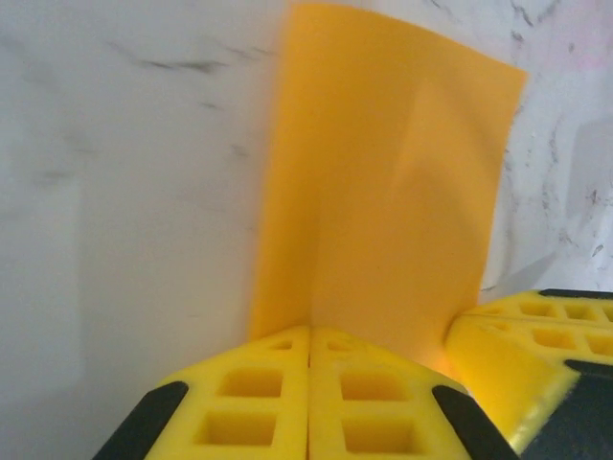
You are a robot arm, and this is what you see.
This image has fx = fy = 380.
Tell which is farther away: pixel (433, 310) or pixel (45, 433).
pixel (433, 310)
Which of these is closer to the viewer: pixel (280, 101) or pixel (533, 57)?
pixel (280, 101)
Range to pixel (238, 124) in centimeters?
7.0
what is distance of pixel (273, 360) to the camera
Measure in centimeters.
7.1
